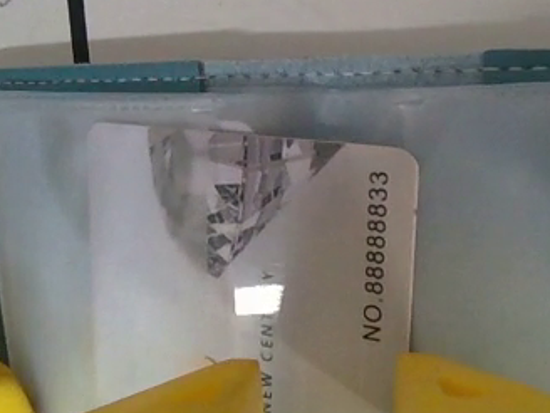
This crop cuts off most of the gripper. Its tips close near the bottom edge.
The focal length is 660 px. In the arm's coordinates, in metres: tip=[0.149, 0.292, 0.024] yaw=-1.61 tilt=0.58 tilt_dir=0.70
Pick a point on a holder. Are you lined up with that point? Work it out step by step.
Holder: pixel (77, 84)
Where the gripper would land: (339, 381)
Error right in the picture ≈ -0.054 m
Error up in the picture ≈ 0.046 m
Picture right, in the arm's axes = (cos(yaw), sin(yaw)) = (cos(-1.61), sin(-1.61)) = (-0.039, -0.999)
Picture up, in the arm's axes = (-sin(yaw), cos(yaw)) = (0.999, -0.039)
Move = error right · picture right + error up · picture up = -0.054 · (-0.039, -0.999) + 0.046 · (0.999, -0.039) = (0.048, 0.052) m
Target = tip + move = (0.149, 0.292) + (0.048, 0.052) = (0.197, 0.344) m
Distance to move = √(0.048² + 0.052²) = 0.071 m
Lined up (within 0.02 m)? 0.071 ≥ 0.02, so no
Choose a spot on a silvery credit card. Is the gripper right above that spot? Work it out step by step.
Silvery credit card: pixel (279, 227)
Where the gripper would land: (339, 381)
Error right in the picture ≈ -0.009 m
Error up in the picture ≈ 0.023 m
Picture right, in the arm's axes = (cos(yaw), sin(yaw)) = (cos(-1.61), sin(-1.61)) = (-0.039, -0.999)
Picture up, in the arm's axes = (-sin(yaw), cos(yaw)) = (0.999, -0.039)
Move = error right · picture right + error up · picture up = -0.009 · (-0.039, -0.999) + 0.023 · (0.999, -0.039) = (0.023, 0.008) m
Target = tip + move = (0.149, 0.292) + (0.023, 0.008) = (0.172, 0.300) m
Distance to move = √(0.023² + 0.008²) = 0.024 m
Lined up (within 0.02 m)? 0.024 ≥ 0.02, so no
